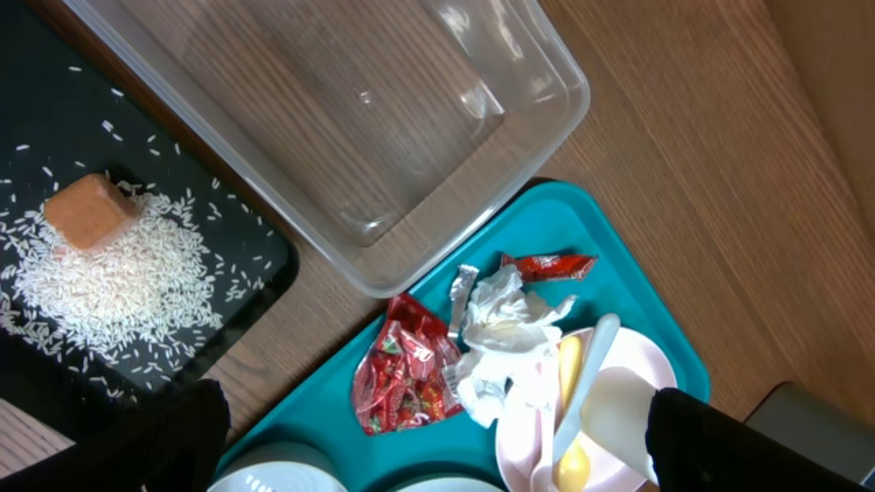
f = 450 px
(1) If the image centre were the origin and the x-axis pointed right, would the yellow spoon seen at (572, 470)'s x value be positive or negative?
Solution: Positive
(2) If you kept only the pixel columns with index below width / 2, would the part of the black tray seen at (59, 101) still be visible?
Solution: Yes
